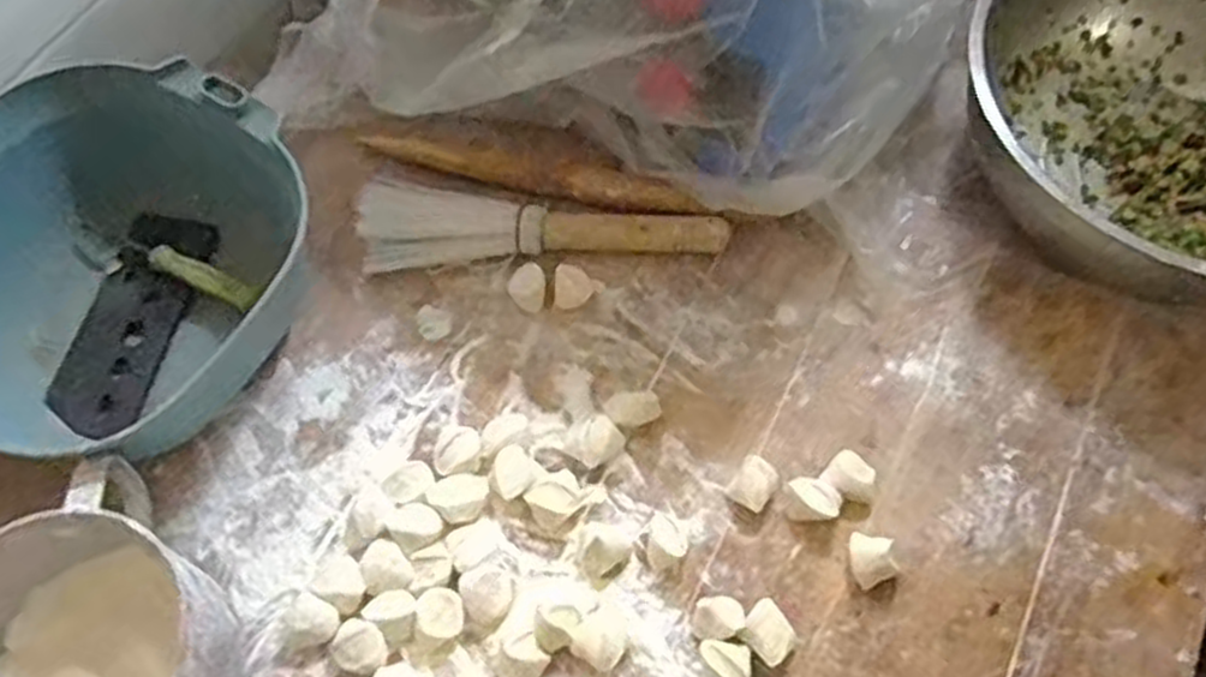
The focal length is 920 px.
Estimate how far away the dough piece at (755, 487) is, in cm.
56.3
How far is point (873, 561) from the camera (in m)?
0.534
